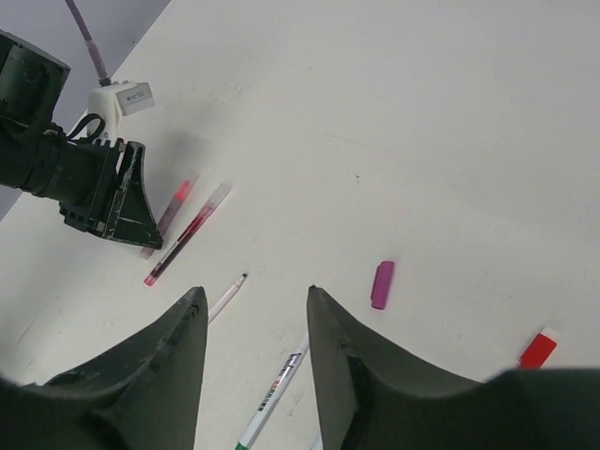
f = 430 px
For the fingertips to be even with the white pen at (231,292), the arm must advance 15.5 centimetres.
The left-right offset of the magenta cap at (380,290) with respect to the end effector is 10.1 centimetres to the right.
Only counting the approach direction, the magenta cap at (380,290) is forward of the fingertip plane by 12.0 centimetres.
